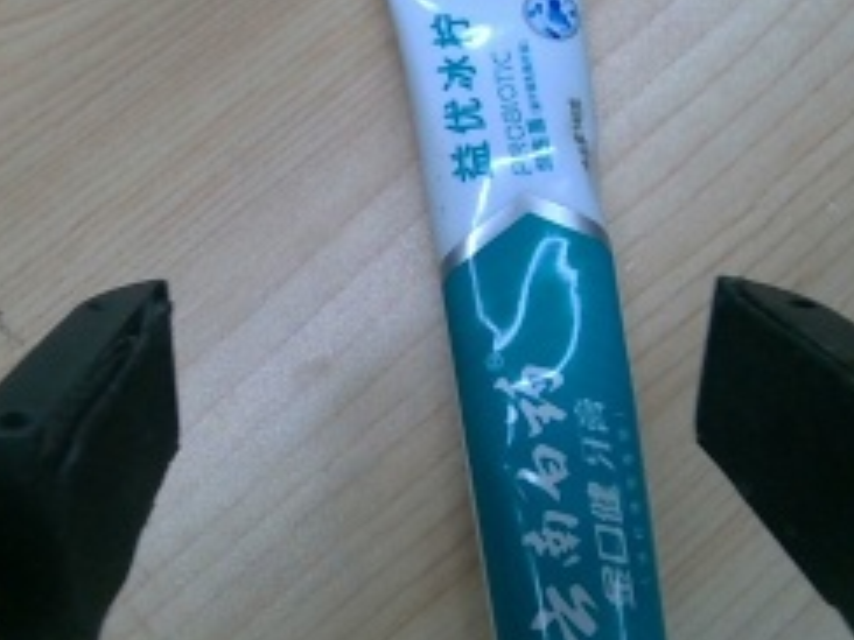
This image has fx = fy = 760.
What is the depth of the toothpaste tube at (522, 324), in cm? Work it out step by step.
Actual size ≈ 3.3 cm
Endpoints: (450, 333), (620, 312)
Size in the image = √((620 − 450)² + (333 − 312)²) = 171 px
Depth = focal length × actual size / size in the image = 760 × 3.3 / 171 = 14.7 cm
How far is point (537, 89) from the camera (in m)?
0.156
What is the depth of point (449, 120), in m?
0.155
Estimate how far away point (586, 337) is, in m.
0.143
